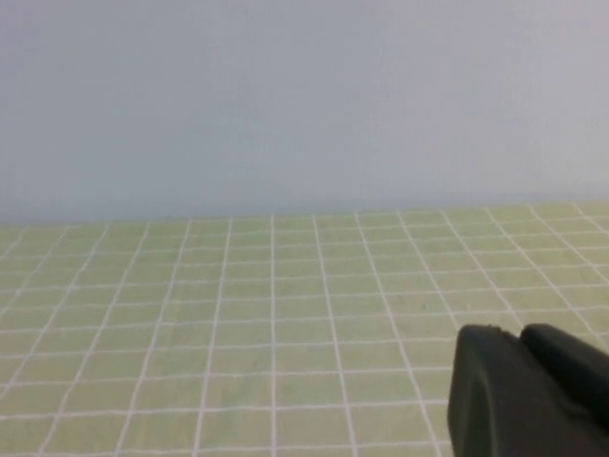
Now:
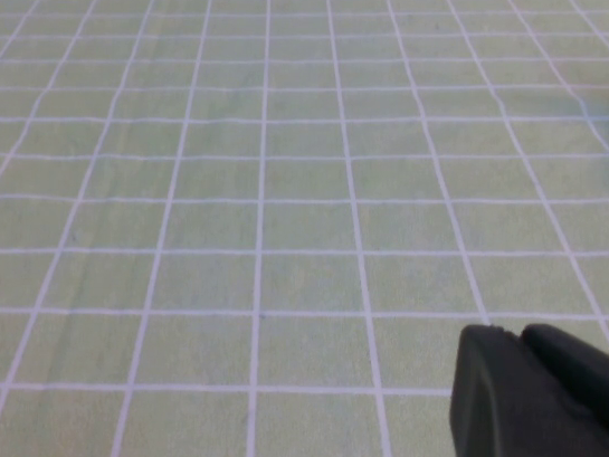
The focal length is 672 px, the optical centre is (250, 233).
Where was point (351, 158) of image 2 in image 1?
[356, 445]
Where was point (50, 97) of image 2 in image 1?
[77, 390]
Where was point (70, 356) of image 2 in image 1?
out of view
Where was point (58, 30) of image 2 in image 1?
[86, 321]
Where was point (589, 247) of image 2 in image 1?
out of view
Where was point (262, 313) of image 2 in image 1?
out of view
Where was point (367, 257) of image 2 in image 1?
out of view
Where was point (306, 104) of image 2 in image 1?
[311, 388]
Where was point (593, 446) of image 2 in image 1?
on the gripper
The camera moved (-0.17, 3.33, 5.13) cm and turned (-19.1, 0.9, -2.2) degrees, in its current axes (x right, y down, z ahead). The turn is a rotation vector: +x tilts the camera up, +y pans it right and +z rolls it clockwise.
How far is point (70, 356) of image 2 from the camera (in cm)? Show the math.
Same point in image 1: out of view, so can't triangulate
Depth: about 29.0 cm
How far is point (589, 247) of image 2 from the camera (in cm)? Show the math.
Same point in image 1: out of view, so can't triangulate
Depth: about 33.4 cm
